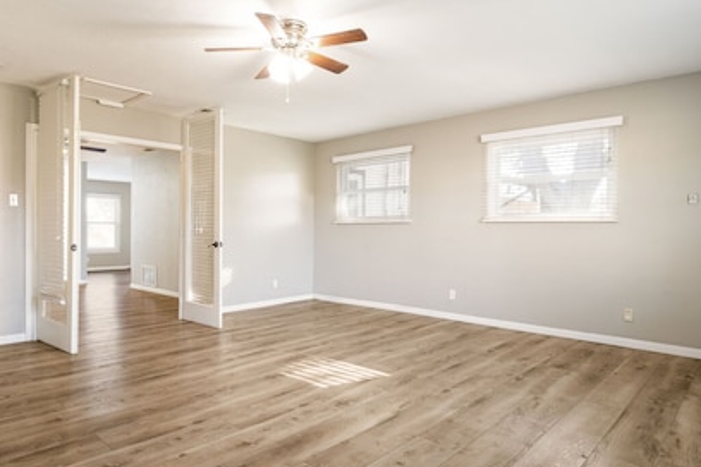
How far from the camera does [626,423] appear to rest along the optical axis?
310 centimetres

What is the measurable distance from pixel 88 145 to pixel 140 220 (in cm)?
198

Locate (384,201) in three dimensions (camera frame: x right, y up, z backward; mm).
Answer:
(415, 468, -6673)

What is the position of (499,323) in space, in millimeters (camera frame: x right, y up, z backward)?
(1637, -1018, -5711)

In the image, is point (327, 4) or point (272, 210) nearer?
point (327, 4)

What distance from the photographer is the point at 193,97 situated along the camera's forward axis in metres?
4.68

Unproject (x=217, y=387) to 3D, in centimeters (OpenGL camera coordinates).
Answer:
(-98, -110, -325)

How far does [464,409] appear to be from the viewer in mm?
3142

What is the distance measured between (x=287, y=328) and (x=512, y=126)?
11.2 ft

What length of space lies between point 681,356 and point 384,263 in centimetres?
317

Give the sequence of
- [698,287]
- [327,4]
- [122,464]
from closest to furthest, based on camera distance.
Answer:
[122,464]
[327,4]
[698,287]

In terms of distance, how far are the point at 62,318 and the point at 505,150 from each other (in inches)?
198

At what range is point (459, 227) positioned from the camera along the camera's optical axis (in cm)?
595

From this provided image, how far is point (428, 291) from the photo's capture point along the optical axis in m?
6.22

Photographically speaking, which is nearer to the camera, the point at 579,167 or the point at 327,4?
the point at 327,4

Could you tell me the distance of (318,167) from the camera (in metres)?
7.35

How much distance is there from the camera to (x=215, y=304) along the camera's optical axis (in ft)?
16.6

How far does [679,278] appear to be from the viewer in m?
4.74

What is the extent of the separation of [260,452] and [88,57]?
3274 millimetres

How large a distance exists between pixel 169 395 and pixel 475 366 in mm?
2471

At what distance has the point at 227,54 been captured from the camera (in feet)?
11.5

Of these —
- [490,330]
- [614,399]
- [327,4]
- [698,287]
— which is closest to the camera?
[327,4]

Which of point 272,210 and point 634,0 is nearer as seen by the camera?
point 634,0
